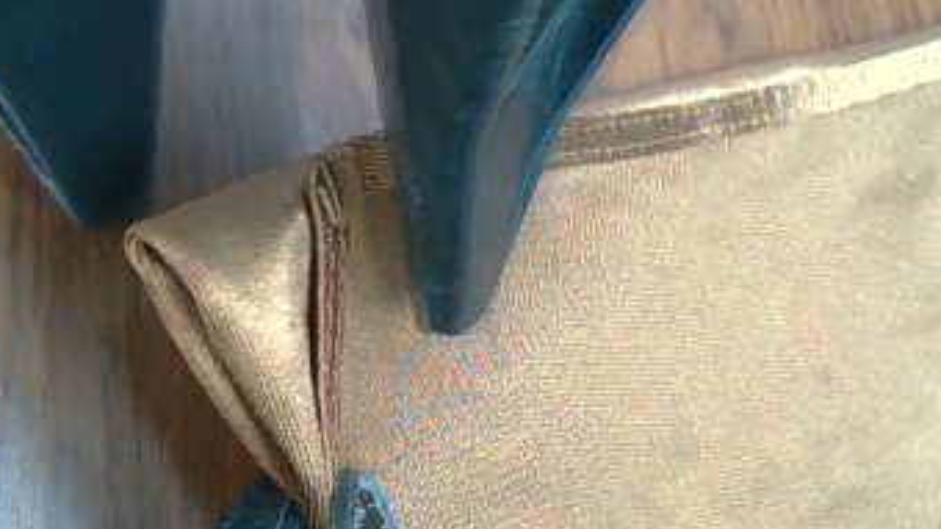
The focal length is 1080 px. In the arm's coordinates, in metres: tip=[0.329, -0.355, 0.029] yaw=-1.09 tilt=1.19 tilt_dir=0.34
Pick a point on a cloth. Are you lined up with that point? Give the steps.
Cloth: at (812, 419)
Spot straight below the gripper: (296, 508)
Offset right in the picture ≈ 0.103 m
Offset up in the picture ≈ 0.022 m
Picture right, in the arm's axes = (cos(yaw), sin(yaw)) = (cos(-1.09), sin(-1.09)) = (0.462, -0.887)
Picture up, in the arm's axes = (-sin(yaw), cos(yaw)) = (0.887, 0.462)
Move = offset right × picture right + offset up × picture up = 0.103 × (0.462, -0.887) + 0.022 × (0.887, 0.462) = (0.067, -0.081) m
New position = tip + move = (0.329, -0.355) + (0.067, -0.081) = (0.396, -0.436) m
Length of the move = √(0.067² + (-0.081)²) = 0.105 m
Lined up (within 0.02 m)? 0.105 ≥ 0.02, so no
